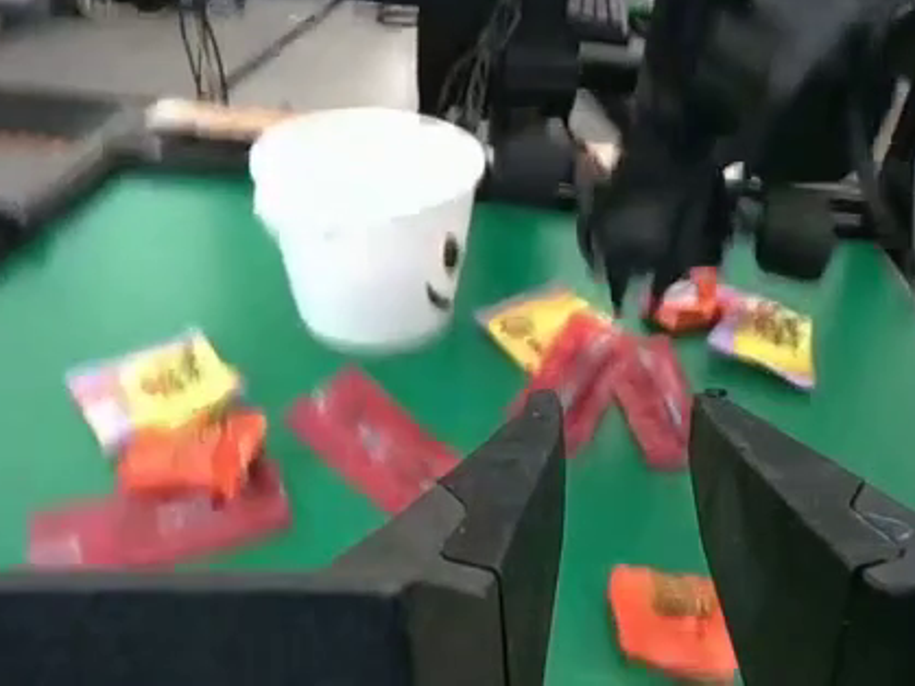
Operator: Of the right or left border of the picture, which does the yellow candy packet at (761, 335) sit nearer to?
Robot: right
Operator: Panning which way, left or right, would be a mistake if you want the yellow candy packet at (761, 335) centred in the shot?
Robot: left
